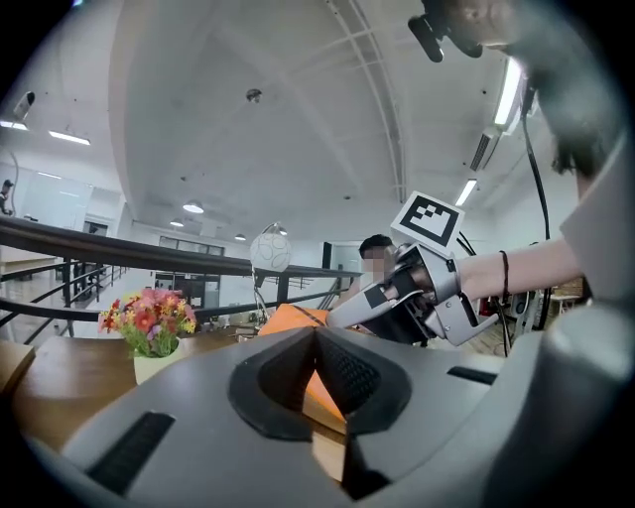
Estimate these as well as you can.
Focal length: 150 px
depth to pixel (301, 203): 478cm
spatial distance pixel (381, 201) to pixel (224, 162): 457cm
Distance (pixel (301, 203), pixel (206, 169)): 291cm
relative depth pixel (206, 169) wrt pixel (200, 140): 81cm
more distant: pixel (381, 201) or pixel (224, 162): pixel (381, 201)
pixel (193, 155) → pixel (430, 132) length: 475cm
